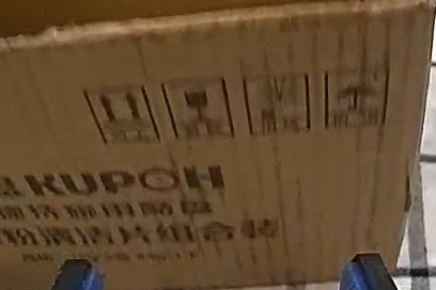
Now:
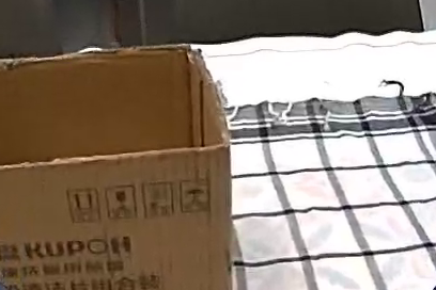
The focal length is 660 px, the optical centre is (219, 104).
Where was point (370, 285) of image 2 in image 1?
out of view
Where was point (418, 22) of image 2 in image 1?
out of view
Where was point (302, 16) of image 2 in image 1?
out of view
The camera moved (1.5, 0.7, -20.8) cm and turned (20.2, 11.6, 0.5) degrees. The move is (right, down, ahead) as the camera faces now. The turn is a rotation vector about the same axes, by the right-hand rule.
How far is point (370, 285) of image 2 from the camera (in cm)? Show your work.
Match in image 1: out of view, so can't triangulate
Depth by eye ≈ 47.1 cm
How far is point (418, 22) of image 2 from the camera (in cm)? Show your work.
Match in image 1: out of view, so can't triangulate
Depth by eye ≈ 95.9 cm
